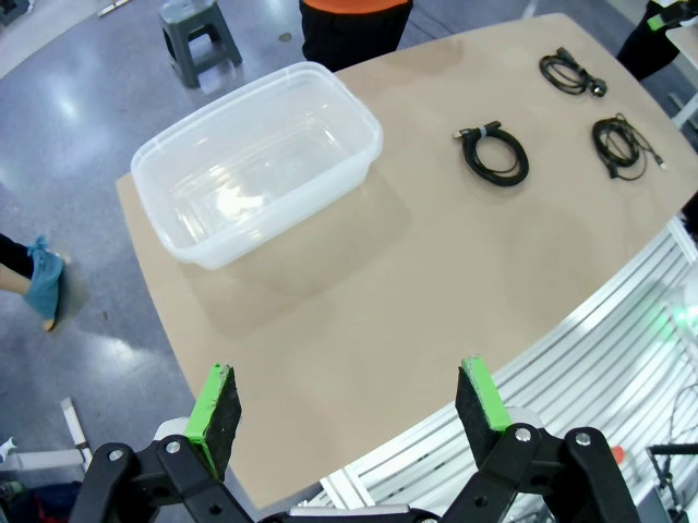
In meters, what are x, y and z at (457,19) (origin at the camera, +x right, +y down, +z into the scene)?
(0.667, -1.529, 2.014)

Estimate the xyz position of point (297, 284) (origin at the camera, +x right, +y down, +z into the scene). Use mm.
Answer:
(-73, 22, 564)

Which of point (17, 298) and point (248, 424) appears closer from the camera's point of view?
point (248, 424)

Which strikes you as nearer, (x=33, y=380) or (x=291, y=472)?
(x=291, y=472)

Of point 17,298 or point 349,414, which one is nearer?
point 349,414

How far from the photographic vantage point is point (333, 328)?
54.4 centimetres

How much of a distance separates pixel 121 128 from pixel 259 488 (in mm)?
1999

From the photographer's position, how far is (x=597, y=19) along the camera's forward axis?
2.145m

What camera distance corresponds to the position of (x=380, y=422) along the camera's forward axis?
1.648ft

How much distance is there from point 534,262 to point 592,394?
327 millimetres

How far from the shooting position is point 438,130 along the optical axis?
658mm

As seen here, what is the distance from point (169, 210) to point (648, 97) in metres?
1.112

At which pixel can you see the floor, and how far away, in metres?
[65,108], 1.850 metres

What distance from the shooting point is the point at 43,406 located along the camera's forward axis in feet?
4.285

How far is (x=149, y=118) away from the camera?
1.793 meters

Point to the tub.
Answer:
(253, 224)

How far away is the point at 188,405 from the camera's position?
1.367m

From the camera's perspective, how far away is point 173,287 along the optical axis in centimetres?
56.1

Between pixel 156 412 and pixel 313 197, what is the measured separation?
1.262 m
